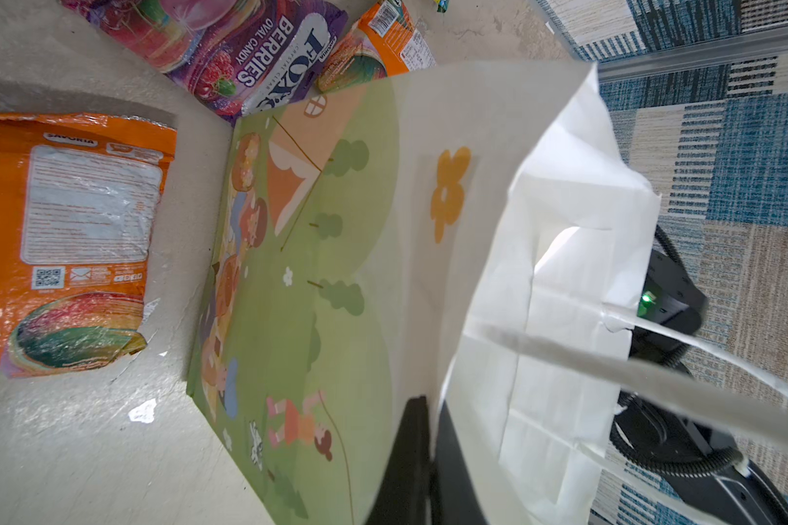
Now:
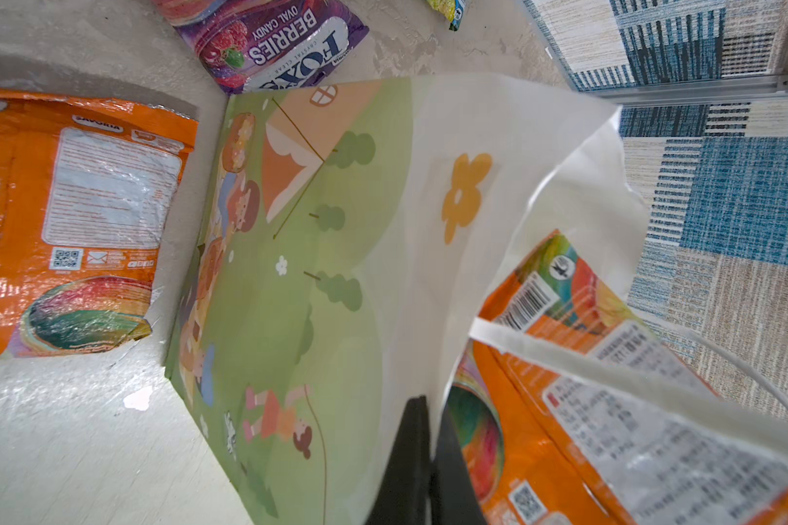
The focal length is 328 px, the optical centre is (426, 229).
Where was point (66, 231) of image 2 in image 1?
[45, 249]
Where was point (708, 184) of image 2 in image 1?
[735, 150]
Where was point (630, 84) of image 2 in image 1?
[641, 52]
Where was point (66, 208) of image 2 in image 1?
[44, 227]
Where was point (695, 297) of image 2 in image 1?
[726, 272]
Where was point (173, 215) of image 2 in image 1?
[161, 227]
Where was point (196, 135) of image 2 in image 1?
[176, 144]
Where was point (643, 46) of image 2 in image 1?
[652, 9]
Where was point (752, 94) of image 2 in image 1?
[778, 46]
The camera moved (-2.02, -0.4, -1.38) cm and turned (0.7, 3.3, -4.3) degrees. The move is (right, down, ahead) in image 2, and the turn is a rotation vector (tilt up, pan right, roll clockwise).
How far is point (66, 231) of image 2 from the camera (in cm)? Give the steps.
Same point in image 1: (45, 249)
Lens distortion: small
With the camera's turn undone = (45, 249) rotated by (-0.7, -3.3, 4.3) degrees = (-3, 223)
Parallax in x = -3 - 66 = -69 px
Pixels from centre = -3 - 426 = -429 px
Depth = (focal length × move right - pixels from centre × move ahead) / parallax = (328 × (-2.02) - (-429) × (-1.38)) / (-69) = (-662.56 - 592.02) / (-69) = -1254.58 / (-69) = 18.2 cm
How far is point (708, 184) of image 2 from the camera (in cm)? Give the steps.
Same point in image 1: (735, 150)
Lens distortion: small
With the camera's turn undone = (735, 150) rotated by (-0.7, -3.3, 4.3) degrees = (705, 180)
Parallax in y = 180 - 184 = -4 px, too small to triangulate
Depth by eye ≈ 64.9 cm
